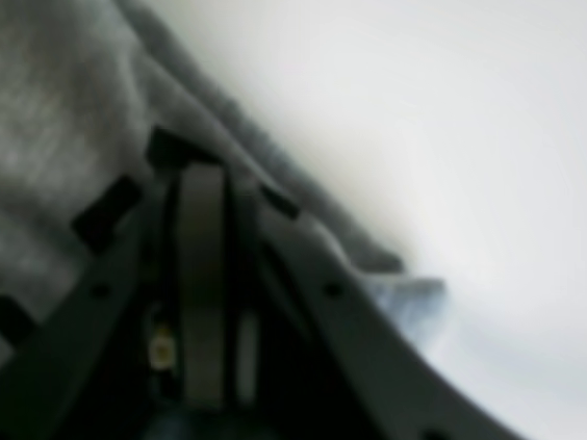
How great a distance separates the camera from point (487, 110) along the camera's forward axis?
120mm

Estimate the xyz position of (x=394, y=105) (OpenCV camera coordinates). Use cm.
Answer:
(2.0, -2.3, 12.0)

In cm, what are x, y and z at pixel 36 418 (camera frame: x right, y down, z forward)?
(-2.7, 2.1, 5.7)

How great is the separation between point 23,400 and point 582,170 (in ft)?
0.358

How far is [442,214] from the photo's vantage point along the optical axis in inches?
4.73

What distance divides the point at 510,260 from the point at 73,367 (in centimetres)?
8.8

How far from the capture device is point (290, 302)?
8.5 centimetres

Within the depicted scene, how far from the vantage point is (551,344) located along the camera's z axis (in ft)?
0.391

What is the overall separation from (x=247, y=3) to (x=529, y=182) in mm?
66

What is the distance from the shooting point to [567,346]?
11.9 centimetres

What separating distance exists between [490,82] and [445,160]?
0.017m

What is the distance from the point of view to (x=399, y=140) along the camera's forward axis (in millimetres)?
120

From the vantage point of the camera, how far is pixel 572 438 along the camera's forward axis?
0.120 meters

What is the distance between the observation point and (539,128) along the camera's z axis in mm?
120

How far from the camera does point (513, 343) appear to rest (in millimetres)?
119

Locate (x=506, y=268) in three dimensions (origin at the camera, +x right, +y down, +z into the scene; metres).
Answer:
(0.041, 0.010, 0.119)
